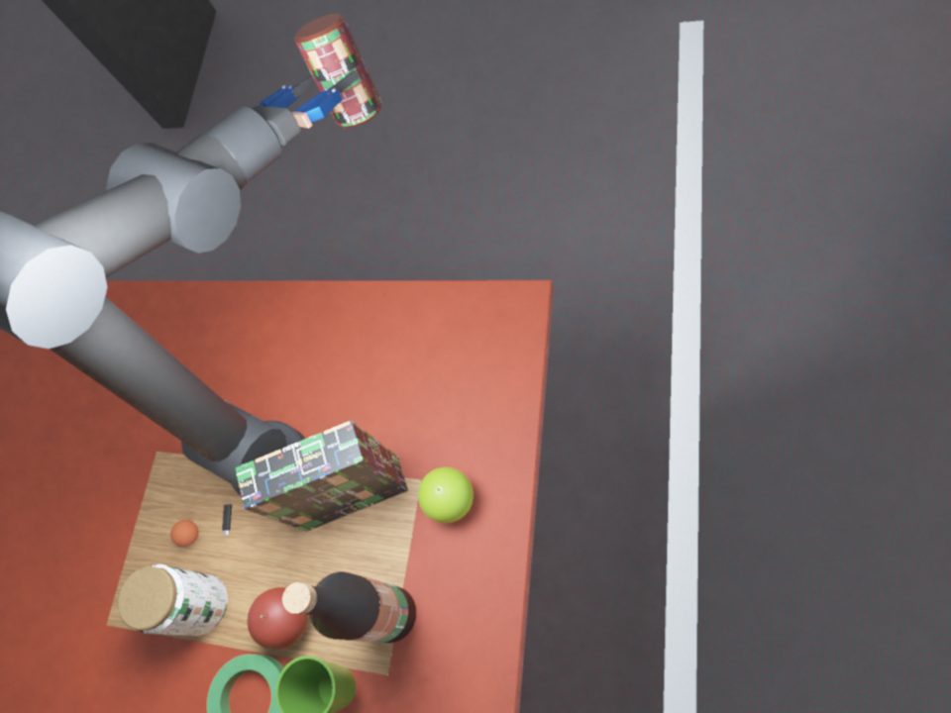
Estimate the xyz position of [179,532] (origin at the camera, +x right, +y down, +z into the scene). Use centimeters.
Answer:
(-43.6, 26.0, 114.4)

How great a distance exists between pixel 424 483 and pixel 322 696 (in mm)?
317

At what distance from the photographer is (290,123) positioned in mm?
902

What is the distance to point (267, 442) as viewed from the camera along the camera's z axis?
1.057m

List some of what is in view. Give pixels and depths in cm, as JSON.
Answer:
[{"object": "cup", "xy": [314, 686], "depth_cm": 104.3}, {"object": "can", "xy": [335, 63], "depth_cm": 93.9}]

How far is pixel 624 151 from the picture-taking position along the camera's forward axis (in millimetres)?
2280

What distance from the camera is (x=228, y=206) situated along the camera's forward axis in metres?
0.872

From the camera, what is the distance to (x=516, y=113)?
95.12 inches

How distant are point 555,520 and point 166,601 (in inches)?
44.02

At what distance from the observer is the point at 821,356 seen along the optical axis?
6.359ft

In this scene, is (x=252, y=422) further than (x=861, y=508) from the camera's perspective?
No

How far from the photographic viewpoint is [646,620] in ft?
5.940

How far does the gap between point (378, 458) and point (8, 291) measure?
50.9 centimetres

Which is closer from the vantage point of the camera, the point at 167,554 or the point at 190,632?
the point at 190,632

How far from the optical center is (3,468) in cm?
130.3

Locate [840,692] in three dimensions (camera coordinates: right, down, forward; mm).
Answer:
(788, 726, 1672)

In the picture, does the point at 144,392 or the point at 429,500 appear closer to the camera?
the point at 144,392

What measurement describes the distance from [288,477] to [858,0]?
2243 millimetres
